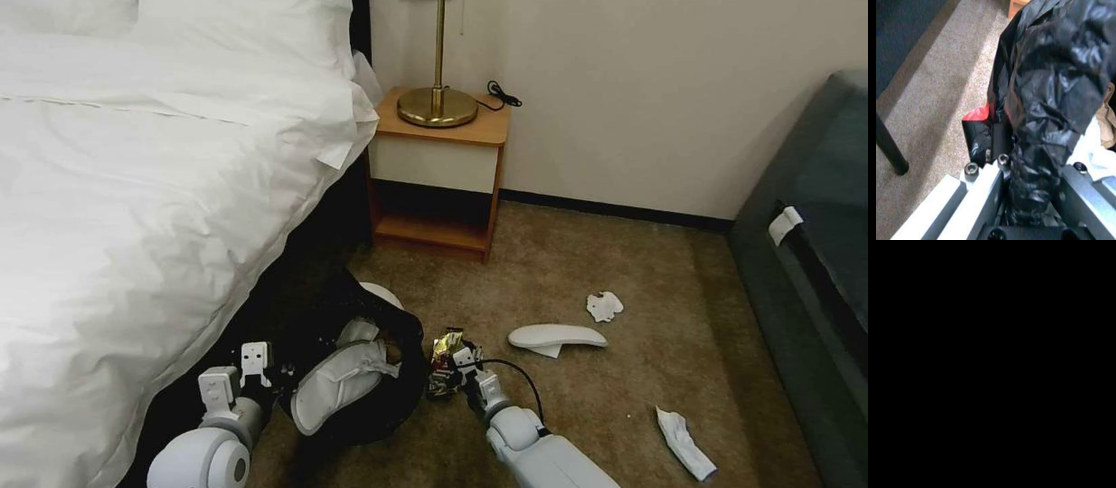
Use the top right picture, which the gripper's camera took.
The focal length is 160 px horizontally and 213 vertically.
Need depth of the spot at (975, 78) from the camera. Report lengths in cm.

53.0 centimeters.

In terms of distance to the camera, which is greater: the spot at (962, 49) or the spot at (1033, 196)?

The spot at (962, 49).

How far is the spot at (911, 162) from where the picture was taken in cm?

39.2 centimeters.

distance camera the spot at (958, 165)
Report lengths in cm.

40.0 centimeters.

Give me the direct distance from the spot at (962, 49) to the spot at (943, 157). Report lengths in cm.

31.5 centimeters.

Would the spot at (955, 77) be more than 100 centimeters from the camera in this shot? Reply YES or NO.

NO.

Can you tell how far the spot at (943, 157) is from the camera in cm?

40.6 centimeters.

